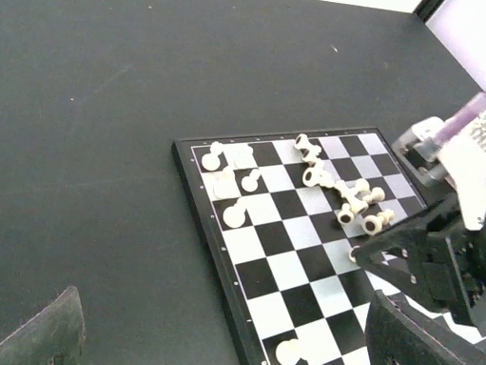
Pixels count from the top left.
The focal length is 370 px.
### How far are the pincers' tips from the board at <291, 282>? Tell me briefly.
The distance separating the board at <291, 282> from the fingertips is 239 mm.

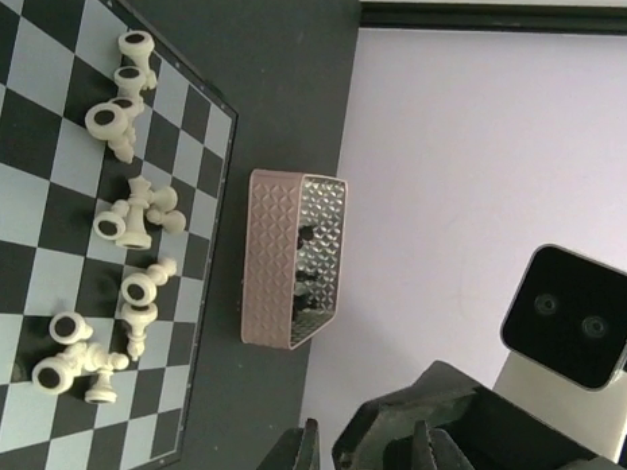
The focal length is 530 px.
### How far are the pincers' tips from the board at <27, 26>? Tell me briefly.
The distance separating the board at <27, 26> from the fingertips is 237 mm.

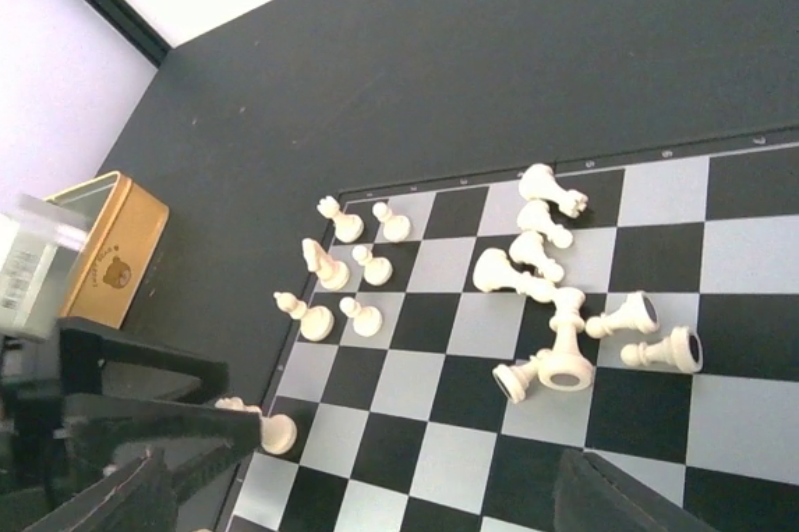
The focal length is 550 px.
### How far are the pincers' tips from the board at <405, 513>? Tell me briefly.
The distance separating the board at <405, 513> from the fingertips is 137 mm.

